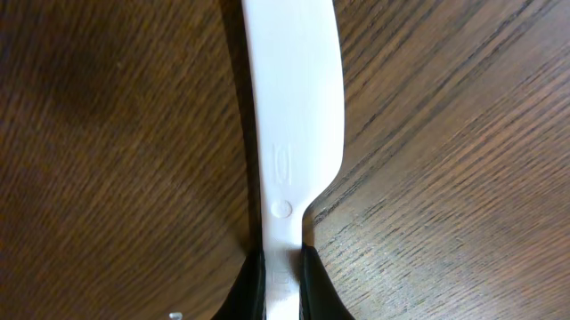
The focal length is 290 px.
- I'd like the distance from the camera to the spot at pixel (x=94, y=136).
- It's about 81 millimeters away.
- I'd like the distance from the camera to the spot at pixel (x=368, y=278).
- It's about 101 millimeters away.
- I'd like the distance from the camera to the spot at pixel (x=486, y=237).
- It's about 90 millimeters away.
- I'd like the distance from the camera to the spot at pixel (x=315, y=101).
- It's about 71 millimeters away.
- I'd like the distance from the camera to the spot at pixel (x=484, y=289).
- It's about 101 millimeters away.
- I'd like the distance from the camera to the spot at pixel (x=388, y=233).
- It's about 92 millimeters away.
